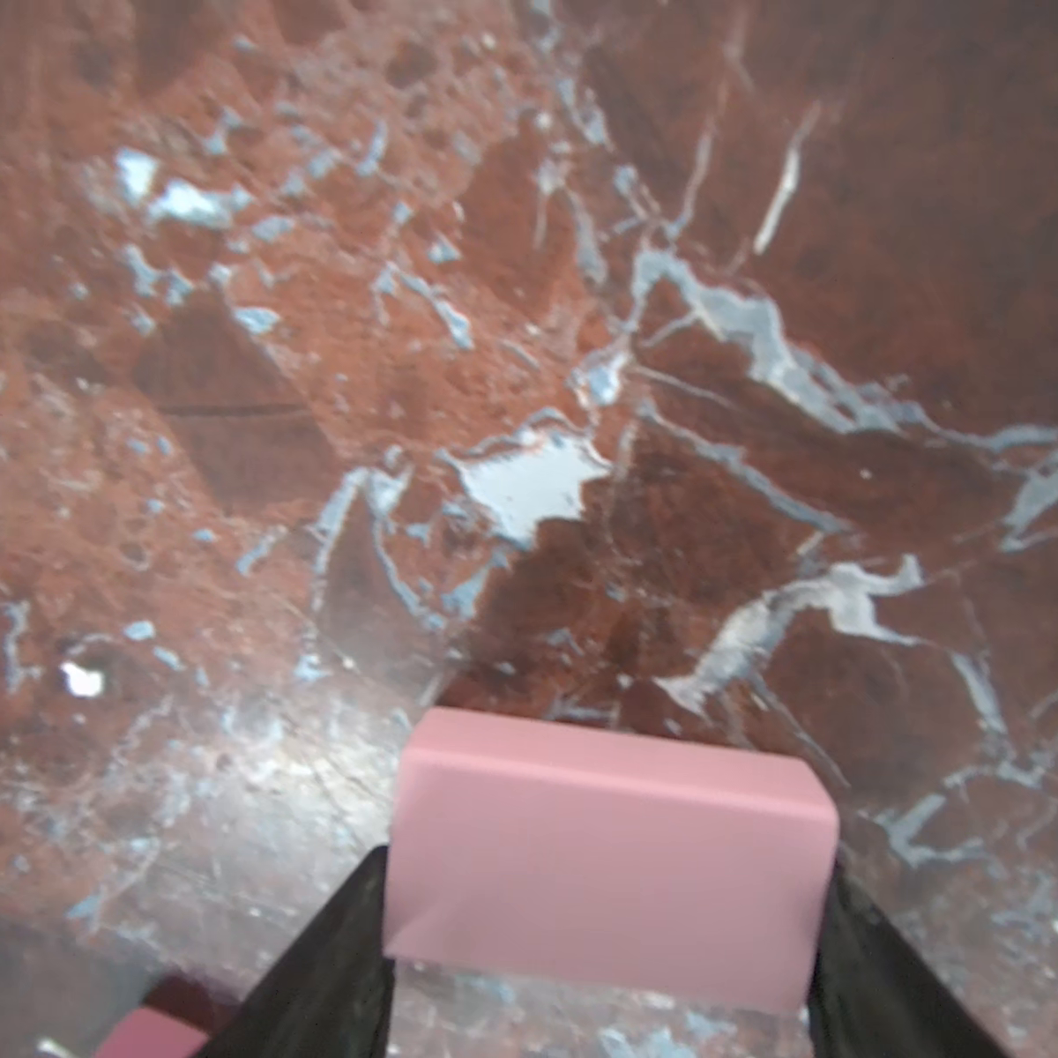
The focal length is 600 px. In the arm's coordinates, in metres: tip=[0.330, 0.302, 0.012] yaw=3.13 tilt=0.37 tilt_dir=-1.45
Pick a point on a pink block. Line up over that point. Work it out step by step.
Pink block: pixel (608, 843)
Spot straight below the gripper: (584, 874)
Gap right in the picture ≈ 0.004 m
Gap up in the picture ≈ 0.013 m
Picture right, in the arm's axes = (cos(yaw), sin(yaw)) = (cos(3.13), sin(3.13)) = (-1.000, 0.012)
Picture up, in the arm's axes = (-sin(yaw), cos(yaw)) = (-0.012, -1.000)
Move = gap right × picture right + gap up × picture up = 0.004 × (-1.000, 0.012) + 0.013 × (-0.012, -1.000) = (-0.004, -0.013) m
Goal = tip + move = (0.330, 0.302) + (-0.004, -0.013) = (0.326, 0.289) m
Length of the move = √((-0.004)² + (-0.013)²) = 0.014 m
Already lined up (within 0.02 m)? 0.014 < 0.02, so yes
